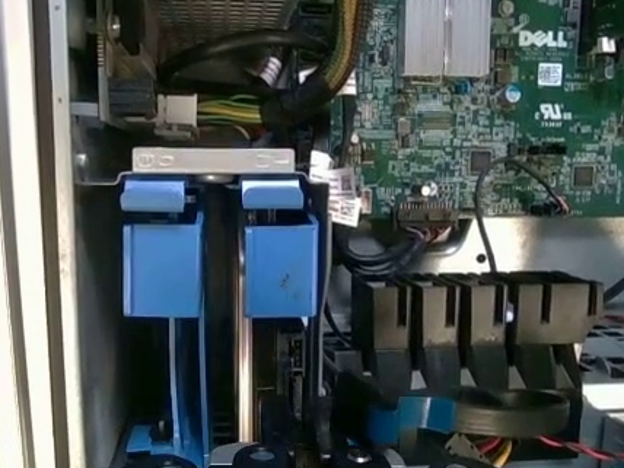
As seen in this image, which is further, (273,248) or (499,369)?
(499,369)

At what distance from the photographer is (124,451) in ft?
0.66

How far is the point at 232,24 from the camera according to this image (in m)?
0.22

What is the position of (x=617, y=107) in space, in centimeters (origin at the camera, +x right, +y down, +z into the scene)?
(16.3, -6.8, 32.3)

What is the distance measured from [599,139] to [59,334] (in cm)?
29.4

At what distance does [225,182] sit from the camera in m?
0.17

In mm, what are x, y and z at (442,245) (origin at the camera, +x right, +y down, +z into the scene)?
(72, 7, 329)

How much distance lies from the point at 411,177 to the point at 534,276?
0.08 metres

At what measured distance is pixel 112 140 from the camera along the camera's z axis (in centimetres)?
17.4

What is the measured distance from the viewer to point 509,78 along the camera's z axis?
30.9 cm

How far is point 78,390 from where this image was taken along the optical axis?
143 mm

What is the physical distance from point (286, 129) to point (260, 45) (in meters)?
0.04

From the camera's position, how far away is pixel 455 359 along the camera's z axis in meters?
0.24

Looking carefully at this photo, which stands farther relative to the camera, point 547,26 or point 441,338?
point 547,26

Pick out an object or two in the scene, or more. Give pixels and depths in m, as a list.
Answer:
- disk (277, 263): 0.162 m

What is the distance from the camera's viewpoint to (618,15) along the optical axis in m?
0.29

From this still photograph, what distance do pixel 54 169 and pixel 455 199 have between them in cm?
22.6

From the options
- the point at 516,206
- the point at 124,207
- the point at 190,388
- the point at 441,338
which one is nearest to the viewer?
the point at 124,207
